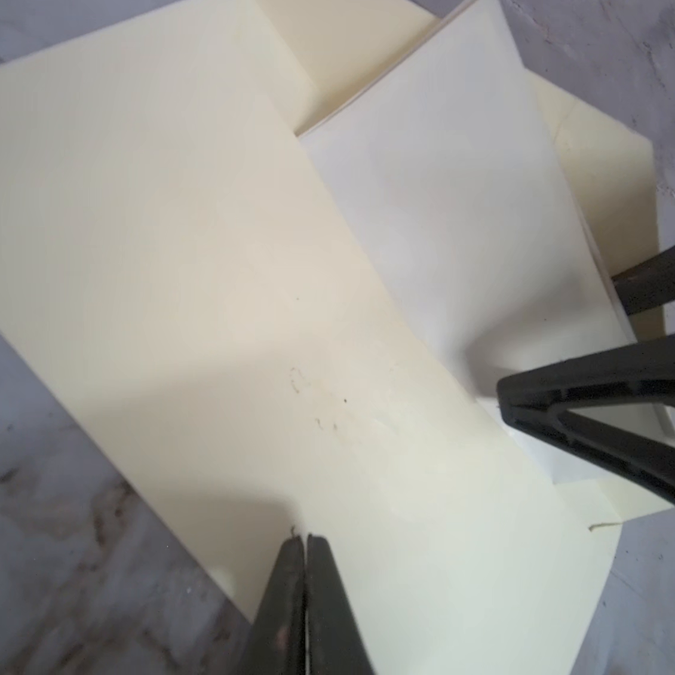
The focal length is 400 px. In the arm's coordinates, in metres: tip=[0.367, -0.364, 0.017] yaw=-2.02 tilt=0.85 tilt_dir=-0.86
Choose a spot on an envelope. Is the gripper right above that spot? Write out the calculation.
Envelope: pixel (143, 238)
Going straight down, the gripper lands at: (293, 564)
Gap right in the image ≈ -0.041 m
Gap up in the image ≈ 0.071 m
Image right, in the arm's axes = (cos(yaw), sin(yaw)) = (cos(-2.02), sin(-2.02)) = (-0.434, -0.901)
Image up, in the arm's axes = (-sin(yaw), cos(yaw)) = (0.901, -0.434)
Move = gap right × image right + gap up × image up = -0.041 × (-0.434, -0.901) + 0.071 × (0.901, -0.434) = (0.082, 0.006) m
Target = tip + move = (0.367, -0.364) + (0.082, 0.006) = (0.449, -0.358) m
Distance to move = √(0.082² + 0.006²) = 0.082 m
Lined up (within 0.02 m)? 0.082 ≥ 0.02, so no
